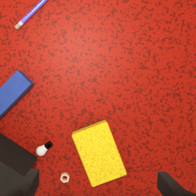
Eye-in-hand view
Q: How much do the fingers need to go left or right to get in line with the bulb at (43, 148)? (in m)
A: 0.085 m to the left to line up with the bulb at (43, 148).
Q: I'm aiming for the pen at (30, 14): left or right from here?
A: The pen at (30, 14)? left.
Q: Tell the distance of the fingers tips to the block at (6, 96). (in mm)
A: About 269 mm from the block at (6, 96).
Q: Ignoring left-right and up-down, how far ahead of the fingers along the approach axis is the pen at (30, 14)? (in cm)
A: 24.3 cm or so.
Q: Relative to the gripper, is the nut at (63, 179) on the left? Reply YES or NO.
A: YES
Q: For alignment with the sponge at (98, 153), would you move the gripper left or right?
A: The answer is right.
